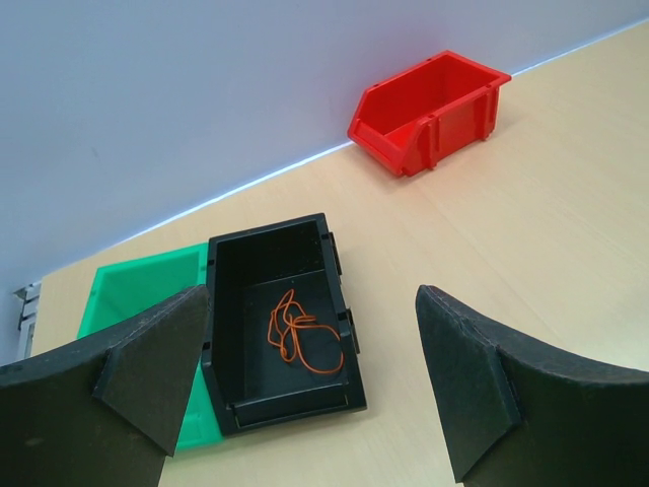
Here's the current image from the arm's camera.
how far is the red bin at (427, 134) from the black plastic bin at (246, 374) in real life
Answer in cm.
Somewhere around 33.4 centimeters.
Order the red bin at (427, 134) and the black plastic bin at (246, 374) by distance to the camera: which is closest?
The black plastic bin is closest.
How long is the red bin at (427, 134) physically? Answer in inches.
About 7.8 inches.
